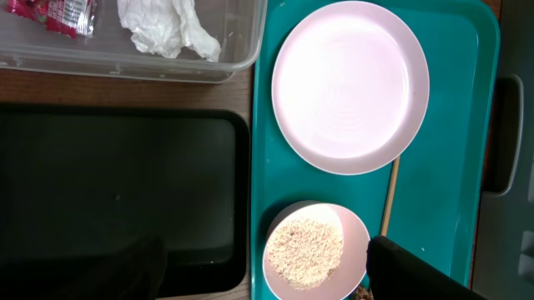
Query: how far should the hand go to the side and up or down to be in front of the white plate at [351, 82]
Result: Just 10 cm to the right and 1 cm up.
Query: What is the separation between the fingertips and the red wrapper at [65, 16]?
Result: 27 cm in a straight line.
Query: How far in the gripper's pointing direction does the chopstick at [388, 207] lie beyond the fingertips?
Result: About 21 cm along the axis.
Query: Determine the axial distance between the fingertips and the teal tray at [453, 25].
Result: 29 cm in the pointing direction.
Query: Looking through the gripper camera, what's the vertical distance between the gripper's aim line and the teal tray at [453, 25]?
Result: Around 7 cm up, I think.
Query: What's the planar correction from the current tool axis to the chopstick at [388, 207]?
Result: The in-plane displacement from the gripper axis to the chopstick at [388, 207] amounts to 15 cm to the right and 14 cm down.
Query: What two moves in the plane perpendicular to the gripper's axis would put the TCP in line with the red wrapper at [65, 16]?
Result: The sideways and vertical offset from the gripper's axis to the red wrapper at [65, 16] is 18 cm to the left and 7 cm up.
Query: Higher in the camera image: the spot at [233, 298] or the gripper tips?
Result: In the camera image, the gripper tips appear higher than the spot at [233, 298].
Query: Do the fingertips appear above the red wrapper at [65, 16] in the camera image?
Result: No.
